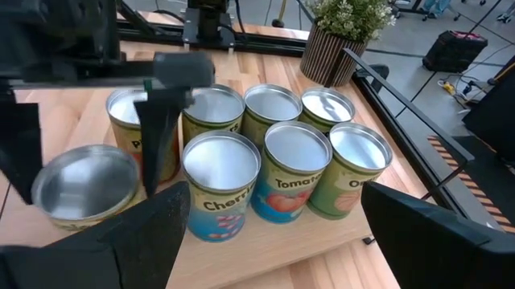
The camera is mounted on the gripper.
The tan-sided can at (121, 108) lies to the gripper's left.
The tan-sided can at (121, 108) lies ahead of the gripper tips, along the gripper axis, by 152 mm.
